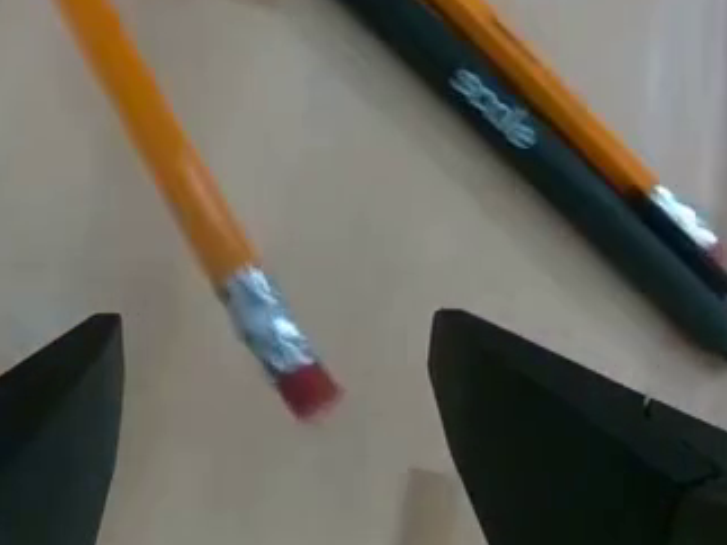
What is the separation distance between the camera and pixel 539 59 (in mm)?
152

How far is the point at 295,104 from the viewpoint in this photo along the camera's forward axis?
0.460ft

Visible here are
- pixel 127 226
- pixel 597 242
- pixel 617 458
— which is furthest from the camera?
pixel 597 242

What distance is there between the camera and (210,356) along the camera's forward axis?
0.130 m

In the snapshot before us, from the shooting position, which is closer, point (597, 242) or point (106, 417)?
point (106, 417)

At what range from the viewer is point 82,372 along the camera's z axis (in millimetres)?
79

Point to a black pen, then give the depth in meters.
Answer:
(496,118), 0.146 meters

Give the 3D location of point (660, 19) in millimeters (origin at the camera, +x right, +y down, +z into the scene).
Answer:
(62, -54, 167)

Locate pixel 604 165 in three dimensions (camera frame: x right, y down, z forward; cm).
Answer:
(4.6, -2.1, 15.2)

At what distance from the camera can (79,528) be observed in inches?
3.13

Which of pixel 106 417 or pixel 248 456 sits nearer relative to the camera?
pixel 106 417

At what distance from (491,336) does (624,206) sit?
6.6 cm

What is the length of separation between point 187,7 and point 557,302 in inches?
3.62

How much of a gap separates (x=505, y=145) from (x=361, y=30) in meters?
0.036

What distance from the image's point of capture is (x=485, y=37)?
0.486 feet

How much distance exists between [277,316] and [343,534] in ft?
0.132

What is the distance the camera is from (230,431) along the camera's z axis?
13.0cm

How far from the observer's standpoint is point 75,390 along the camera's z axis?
0.076 metres
